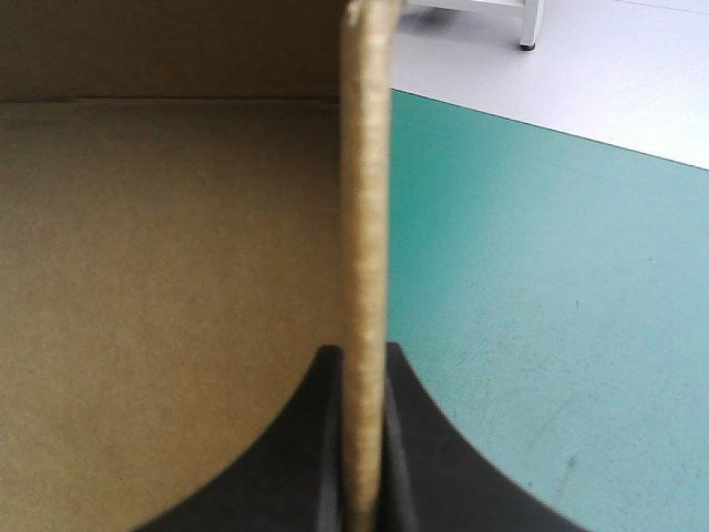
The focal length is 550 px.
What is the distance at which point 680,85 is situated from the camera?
2.023 m

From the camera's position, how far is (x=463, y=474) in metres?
0.072

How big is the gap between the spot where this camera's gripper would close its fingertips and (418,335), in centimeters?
40.3

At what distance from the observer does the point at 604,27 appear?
231.6 cm

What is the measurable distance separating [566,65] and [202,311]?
2319 millimetres

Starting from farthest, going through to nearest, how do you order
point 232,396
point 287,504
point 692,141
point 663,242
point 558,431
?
point 692,141, point 663,242, point 558,431, point 232,396, point 287,504

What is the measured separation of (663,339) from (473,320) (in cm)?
16.1

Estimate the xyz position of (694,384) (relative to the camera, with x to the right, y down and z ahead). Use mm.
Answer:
(282, 119, 458)

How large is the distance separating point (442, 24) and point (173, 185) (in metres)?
2.520

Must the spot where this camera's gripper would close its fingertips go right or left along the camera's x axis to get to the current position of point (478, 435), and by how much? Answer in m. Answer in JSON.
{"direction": "right", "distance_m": 0.102}

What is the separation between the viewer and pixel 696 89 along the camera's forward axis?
200.3cm

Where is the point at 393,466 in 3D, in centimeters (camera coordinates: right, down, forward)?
(0.6, 3.1, 7.7)

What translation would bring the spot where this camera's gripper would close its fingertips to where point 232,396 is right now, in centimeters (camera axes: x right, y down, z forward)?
(-4.4, 2.2, 6.9)

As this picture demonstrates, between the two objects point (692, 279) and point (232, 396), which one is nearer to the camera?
point (232, 396)

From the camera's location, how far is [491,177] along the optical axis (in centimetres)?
61.9

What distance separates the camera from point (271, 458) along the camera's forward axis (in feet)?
0.248

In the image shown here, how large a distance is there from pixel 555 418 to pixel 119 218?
0.392m

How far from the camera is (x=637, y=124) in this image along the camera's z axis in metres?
1.943

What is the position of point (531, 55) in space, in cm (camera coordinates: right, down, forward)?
(73.4, -76.1, 227.5)

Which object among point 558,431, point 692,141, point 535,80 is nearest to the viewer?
point 558,431

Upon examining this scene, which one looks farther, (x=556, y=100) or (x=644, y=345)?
(x=556, y=100)

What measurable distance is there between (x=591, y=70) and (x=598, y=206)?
6.040 ft

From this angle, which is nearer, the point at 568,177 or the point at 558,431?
the point at 558,431

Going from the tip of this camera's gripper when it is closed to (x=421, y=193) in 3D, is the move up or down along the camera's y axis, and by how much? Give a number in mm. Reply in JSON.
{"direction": "up", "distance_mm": 85}

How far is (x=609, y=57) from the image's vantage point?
2.198m

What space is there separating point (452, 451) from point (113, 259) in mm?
159

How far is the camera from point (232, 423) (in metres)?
0.190
